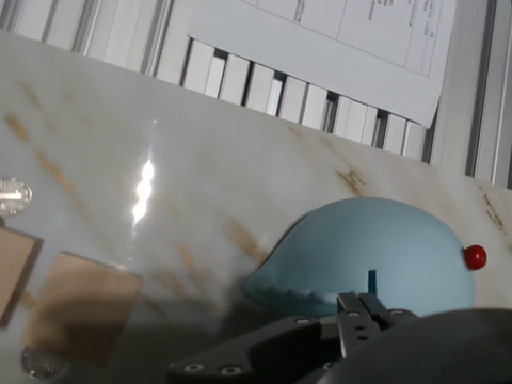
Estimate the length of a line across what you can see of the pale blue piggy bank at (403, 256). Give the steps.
Real span ≈ 13.8 cm
Edge pixels: (267, 258), (485, 256)
Span in the image = √((485 - 267)² + (258 - 256)²) = 218 px
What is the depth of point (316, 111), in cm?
37.2
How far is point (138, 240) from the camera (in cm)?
31.9
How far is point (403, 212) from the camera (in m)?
0.284
